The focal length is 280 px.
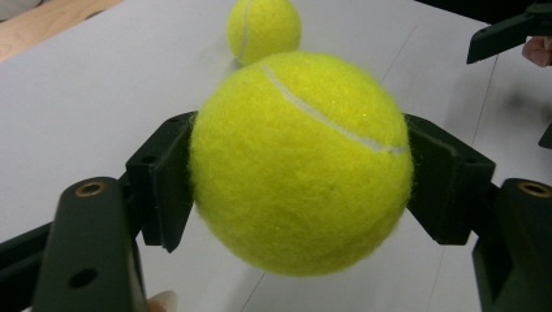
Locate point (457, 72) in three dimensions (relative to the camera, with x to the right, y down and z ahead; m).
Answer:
(0.191, -0.088, 0.294)

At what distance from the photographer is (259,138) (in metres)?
0.073

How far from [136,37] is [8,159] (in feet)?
0.530

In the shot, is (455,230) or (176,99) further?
(176,99)

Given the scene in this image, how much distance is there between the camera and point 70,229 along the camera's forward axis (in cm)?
6.1

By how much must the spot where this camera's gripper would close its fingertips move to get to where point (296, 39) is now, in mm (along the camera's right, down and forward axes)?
(13, -94, 132)

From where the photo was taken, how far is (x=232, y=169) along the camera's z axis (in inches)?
3.02

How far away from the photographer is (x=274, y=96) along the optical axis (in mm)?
75

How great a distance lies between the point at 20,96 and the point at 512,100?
17.59 inches

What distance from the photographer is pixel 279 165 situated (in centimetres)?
7.2

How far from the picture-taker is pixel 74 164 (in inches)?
7.94

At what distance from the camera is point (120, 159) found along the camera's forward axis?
20.7cm

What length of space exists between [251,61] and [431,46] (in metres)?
0.216

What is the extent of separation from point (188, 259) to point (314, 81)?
0.142 metres

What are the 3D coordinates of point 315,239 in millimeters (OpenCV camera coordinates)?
(11, 22, 75)

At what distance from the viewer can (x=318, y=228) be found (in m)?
0.073

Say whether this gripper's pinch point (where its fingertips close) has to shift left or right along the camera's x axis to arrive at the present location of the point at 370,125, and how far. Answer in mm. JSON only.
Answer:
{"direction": "right", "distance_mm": 20}

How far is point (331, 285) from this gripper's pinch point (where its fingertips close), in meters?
0.106

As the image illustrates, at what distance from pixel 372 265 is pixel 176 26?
299 mm

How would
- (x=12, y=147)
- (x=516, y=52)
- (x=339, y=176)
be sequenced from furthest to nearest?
(x=516, y=52) > (x=12, y=147) > (x=339, y=176)

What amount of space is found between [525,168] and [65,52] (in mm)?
422

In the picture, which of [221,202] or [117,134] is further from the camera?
[117,134]

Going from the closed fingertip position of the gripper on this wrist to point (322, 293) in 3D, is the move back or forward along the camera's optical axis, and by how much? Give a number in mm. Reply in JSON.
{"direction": "forward", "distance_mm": 58}

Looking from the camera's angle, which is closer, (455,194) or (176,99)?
(455,194)

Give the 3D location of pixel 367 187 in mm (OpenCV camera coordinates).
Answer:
(24, 8, 73)

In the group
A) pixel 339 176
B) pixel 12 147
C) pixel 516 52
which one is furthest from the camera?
pixel 516 52

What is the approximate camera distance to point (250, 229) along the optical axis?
0.078 meters
